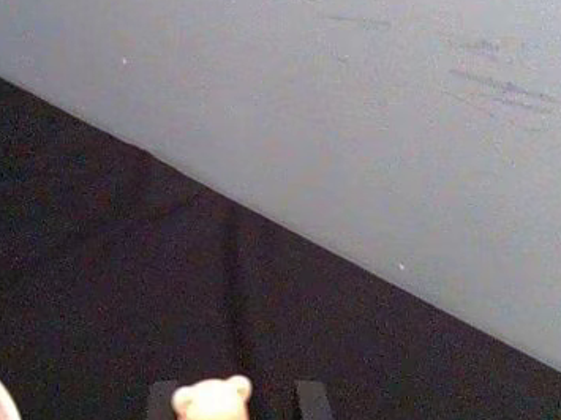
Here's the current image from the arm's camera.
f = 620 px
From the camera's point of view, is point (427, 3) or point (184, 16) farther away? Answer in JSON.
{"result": "point (184, 16)"}
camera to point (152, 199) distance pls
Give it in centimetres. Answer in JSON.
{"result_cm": 50.3}
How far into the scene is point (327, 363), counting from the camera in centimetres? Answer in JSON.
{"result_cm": 38.7}
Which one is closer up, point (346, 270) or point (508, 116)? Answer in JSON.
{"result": "point (508, 116)"}
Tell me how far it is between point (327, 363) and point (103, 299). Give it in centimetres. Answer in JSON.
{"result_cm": 15.0}
